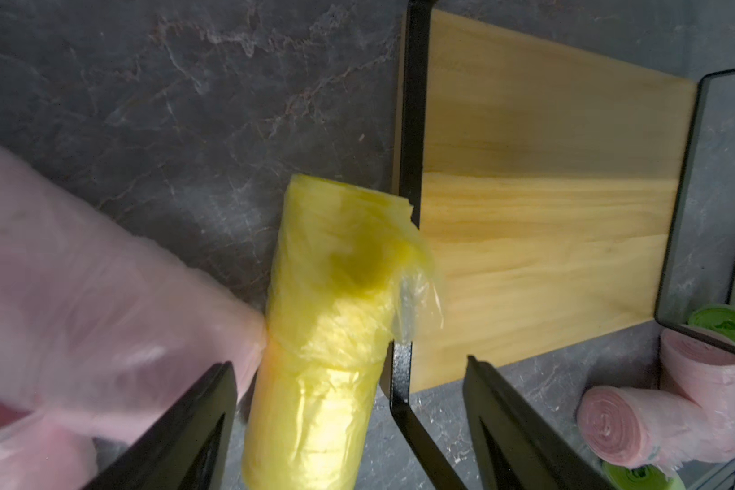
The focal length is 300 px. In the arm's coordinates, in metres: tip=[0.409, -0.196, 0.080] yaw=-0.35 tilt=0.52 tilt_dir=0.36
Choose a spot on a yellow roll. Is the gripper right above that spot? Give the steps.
Yellow roll: at (330, 324)
Going straight down, the gripper lands at: (325, 351)
Offset right in the image ≈ 0.002 m
Offset up in the image ≈ 0.010 m
Image right, in the arm's axes = (cos(yaw), sin(yaw)) = (cos(-0.35), sin(-0.35)) = (0.939, -0.343)
Image up, in the arm's axes = (-sin(yaw), cos(yaw)) = (0.343, 0.939)
Move = offset right × image right + offset up × image up = 0.002 × (0.939, -0.343) + 0.010 × (0.343, 0.939) = (0.005, 0.009) m
Goal = tip + move = (0.409, -0.196) + (0.005, 0.009) = (0.414, -0.187) m
Distance to move = √(0.005² + 0.009²) = 0.010 m
Lined up (within 0.02 m)? 0.010 < 0.02, so yes
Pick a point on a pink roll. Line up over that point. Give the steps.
Pink roll: at (50, 278)
Going straight down, the gripper lands at: (325, 351)
Offset right in the image ≈ -0.078 m
Offset up in the image ≈ 0.035 m
Image right, in the arm's axes = (cos(yaw), sin(yaw)) = (cos(-0.35), sin(-0.35)) = (0.939, -0.343)
Image up, in the arm's axes = (-sin(yaw), cos(yaw)) = (0.343, 0.939)
Move = offset right × image right + offset up × image up = -0.078 × (0.939, -0.343) + 0.035 × (0.343, 0.939) = (-0.061, 0.060) m
Goal = tip + move = (0.409, -0.196) + (-0.061, 0.060) = (0.348, -0.136) m
Distance to move = √((-0.061)² + 0.060²) = 0.086 m
Lined up to begin with (within 0.02 m)? 0.086 ≥ 0.02, so no
